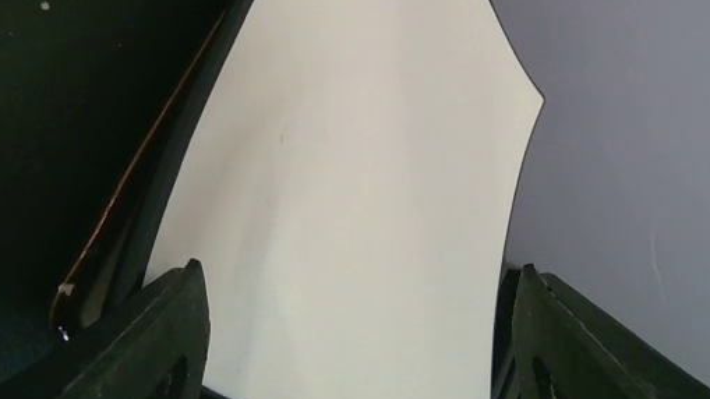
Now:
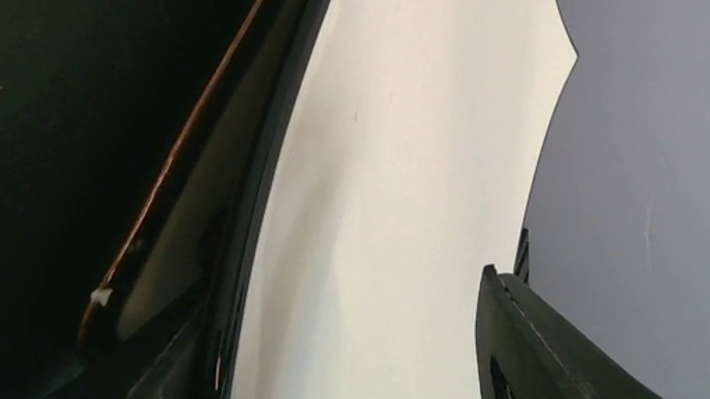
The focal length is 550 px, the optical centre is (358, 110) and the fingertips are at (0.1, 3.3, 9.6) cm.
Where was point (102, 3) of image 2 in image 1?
[73, 77]
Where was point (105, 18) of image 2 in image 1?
[75, 88]
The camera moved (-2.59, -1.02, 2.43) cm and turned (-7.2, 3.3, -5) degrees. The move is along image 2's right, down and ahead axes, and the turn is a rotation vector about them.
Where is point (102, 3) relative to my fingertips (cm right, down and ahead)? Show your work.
In image 1: (73, 77)
Lens distortion: small
Without the rotation = (73, 77) rotated by (7.2, -3.3, 5) degrees = (33, -23)
Shift in x = 33 - 102 = -69 px
Pixels from centre = 33 - 358 = -325 px
Depth = (focal length × move right - pixels from centre × move ahead) / shift = (550 × (-2.59) - (-325) × 2.43) / (-69) = (-1424.5 - (-789.75)) / (-69) = -634.75 / (-69) = 9.2 cm
Right of the camera = (x - centre x) × depth / focal length = (102 - 358) × 9.2 / 550 = -4.3 cm
Down from the camera = (y - centre y) × depth / focal length = (3 - 110) × 9.2 / 550 = -1.8 cm
Offset = (right, down, depth) - fingertips = (-4.3, -1.8, 9.2) - (0.1, 3.3, 9.6) = (-4.4, -5.1, -0.4) cm
Would the fingertips close on that exact spot? no
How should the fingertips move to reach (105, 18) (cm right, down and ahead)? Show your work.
In image 1: (75, 88)
Lens distortion: small
Without the rotation = (75, 88) rotated by (7.2, -3.3, 5) degrees = (35, -11)
Shift in x = 35 - 105 = -70 px
Pixels from centre = 35 - 358 = -323 px
Depth = (focal length × move right - pixels from centre × move ahead) / shift = (550 × (-2.59) - (-323) × 2.43) / (-70) = (-1424.5 - (-784.89)) / (-70) = -639.61 / (-70) = 9.1 cm
Right of the camera = (x - centre x) × depth / focal length = (105 - 358) × 9.1 / 550 = -4.2 cm
Down from the camera = (y - centre y) × depth / focal length = (18 - 110) × 9.1 / 550 = -1.5 cm
Offset = (right, down, depth) - fingertips = (-4.2, -1.5, 9.1) - (0.1, 3.3, 9.6) = (-4.3, -4.8, -0.5) cm
Would the fingertips close on that exact spot? no
